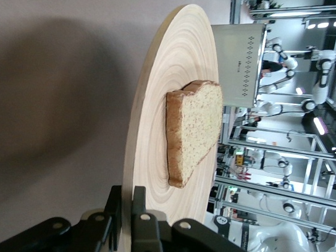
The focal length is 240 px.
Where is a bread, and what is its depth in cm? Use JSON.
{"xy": [193, 131], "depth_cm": 27.5}
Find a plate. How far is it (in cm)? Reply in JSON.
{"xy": [156, 123], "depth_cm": 22.7}
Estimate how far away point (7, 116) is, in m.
0.184
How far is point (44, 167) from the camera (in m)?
0.224
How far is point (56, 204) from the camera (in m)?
0.244
